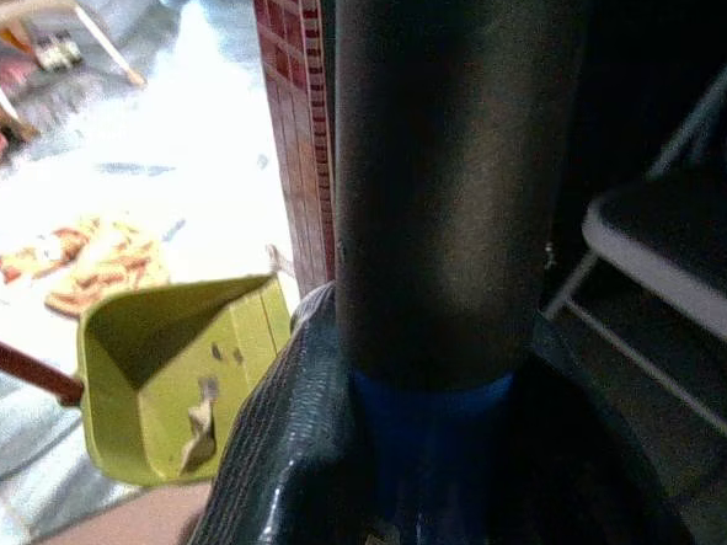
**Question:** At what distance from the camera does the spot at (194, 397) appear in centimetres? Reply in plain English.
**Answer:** About 67.1cm.

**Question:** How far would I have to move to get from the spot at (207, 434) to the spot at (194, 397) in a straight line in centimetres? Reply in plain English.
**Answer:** I get 5.5cm.

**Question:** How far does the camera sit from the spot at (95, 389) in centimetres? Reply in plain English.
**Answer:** The spot at (95, 389) sits about 57.3cm away.

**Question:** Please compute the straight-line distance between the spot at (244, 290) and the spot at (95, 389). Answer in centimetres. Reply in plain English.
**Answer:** About 22.2cm.

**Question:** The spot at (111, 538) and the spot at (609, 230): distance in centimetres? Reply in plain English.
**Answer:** Straight line: 86.8cm.

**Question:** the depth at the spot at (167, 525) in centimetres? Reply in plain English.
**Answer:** It's 80.6cm away.

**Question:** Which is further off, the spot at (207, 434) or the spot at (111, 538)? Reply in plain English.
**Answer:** The spot at (111, 538) is the more distant one.

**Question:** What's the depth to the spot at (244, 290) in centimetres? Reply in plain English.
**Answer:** I'd say 71.2cm.

